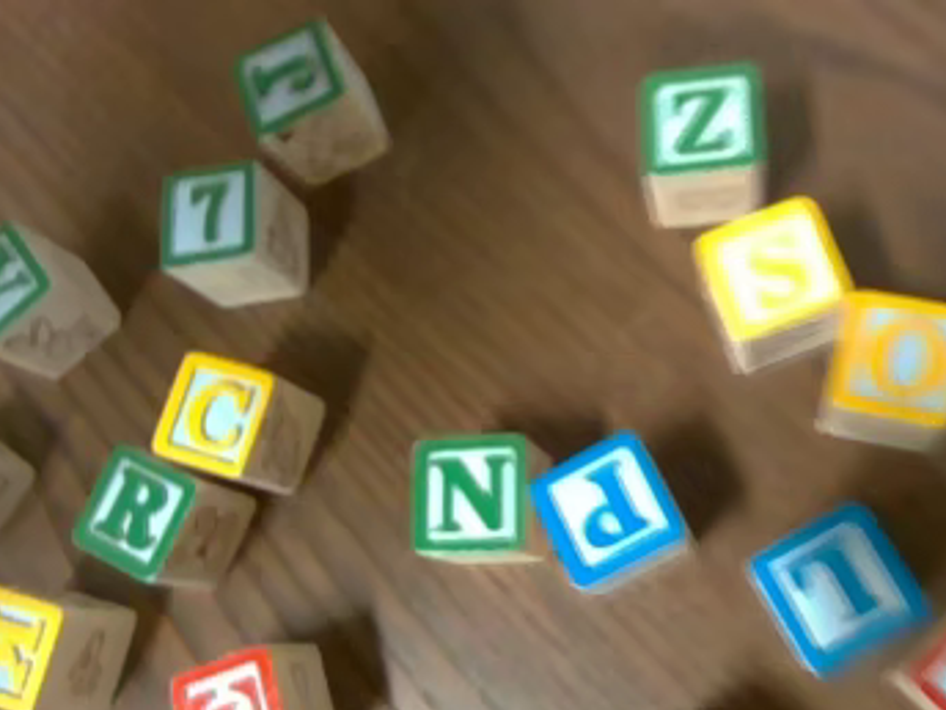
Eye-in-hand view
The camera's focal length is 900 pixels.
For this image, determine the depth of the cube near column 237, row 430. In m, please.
~0.239 m
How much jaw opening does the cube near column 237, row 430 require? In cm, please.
~4.0 cm
